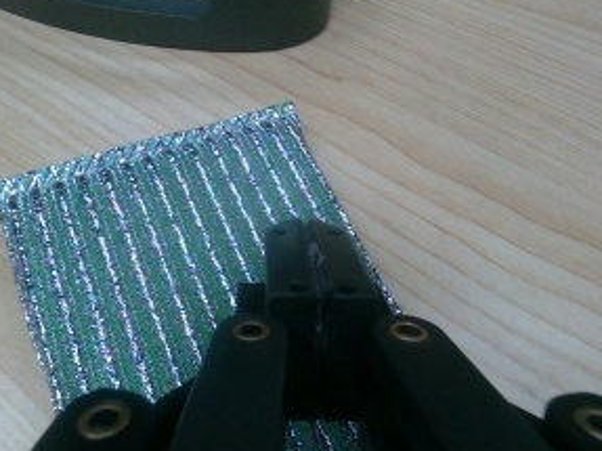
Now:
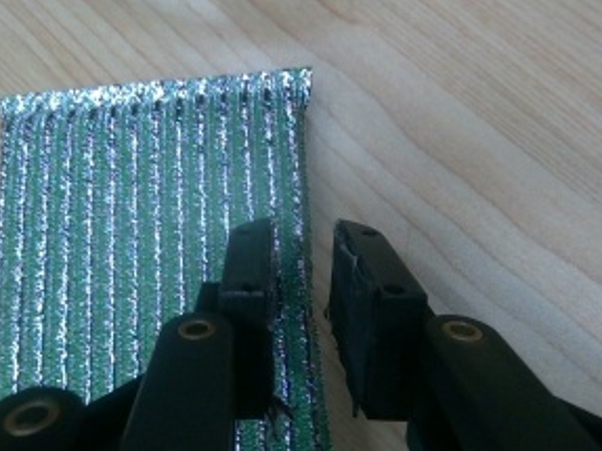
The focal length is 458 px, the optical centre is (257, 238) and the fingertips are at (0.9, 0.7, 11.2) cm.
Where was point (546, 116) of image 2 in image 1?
[515, 132]
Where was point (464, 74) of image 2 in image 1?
[442, 109]
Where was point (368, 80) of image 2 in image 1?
[365, 120]
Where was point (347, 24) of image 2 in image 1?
[335, 81]
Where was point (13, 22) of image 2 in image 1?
[17, 104]
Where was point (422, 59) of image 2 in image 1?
[405, 102]
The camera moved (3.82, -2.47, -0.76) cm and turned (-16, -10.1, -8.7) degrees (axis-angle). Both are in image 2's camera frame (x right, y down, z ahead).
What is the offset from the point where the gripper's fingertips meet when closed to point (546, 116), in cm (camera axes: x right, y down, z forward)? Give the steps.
In image 1: (515, 132)
Lens distortion: small
Without the rotation = (515, 132) rotated by (16, 10.1, 8.7) degrees = (701, 18)
Parallax in x = 701 - 546 = 155 px
Pixels from centre = 701 - 257 = 444 px
Depth = (focal length × move right - pixels from centre × move ahead) / parallax = (458 × 3.82 - 444 × (-0.76)) / 155 = (1749.56 - (-337.44)) / 155 = 2087 / 155 = 13.5 cm
Right of the camera = (x - centre x) × depth / focal length = (546 - 257) × 13.5 / 458 = 8.5 cm
Down from the camera = (y - centre y) × depth / focal length = (116 - 238) × 13.5 / 458 = -3.6 cm
Offset = (right, down, depth) - fingertips = (8.5, -3.6, 13.5) - (0.9, 0.7, 11.2) = (7.6, -4.3, 2.3) cm
Between the fingers? no
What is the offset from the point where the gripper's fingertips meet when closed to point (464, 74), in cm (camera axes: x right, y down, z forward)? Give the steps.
In image 1: (442, 109)
Lens distortion: small
Without the rotation = (442, 109) rotated by (16, 10.1, 8.7) degrees = (611, -23)
Parallax in x = 611 - 464 = 147 px
Pixels from centre = 611 - 257 = 354 px
Depth = (focal length × move right - pixels from centre × move ahead) / parallax = (458 × 3.82 - 354 × (-0.76)) / 147 = (1749.56 - (-269.04)) / 147 = 2018.6 / 147 = 13.7 cm
Right of the camera = (x - centre x) × depth / focal length = (464 - 257) × 13.7 / 458 = 6.2 cm
Down from the camera = (y - centre y) × depth / focal length = (74 - 238) × 13.7 / 458 = -4.9 cm
Offset = (right, down, depth) - fingertips = (6.2, -4.9, 13.7) - (0.9, 0.7, 11.2) = (5.3, -5.6, 2.5) cm
Between the fingers? no
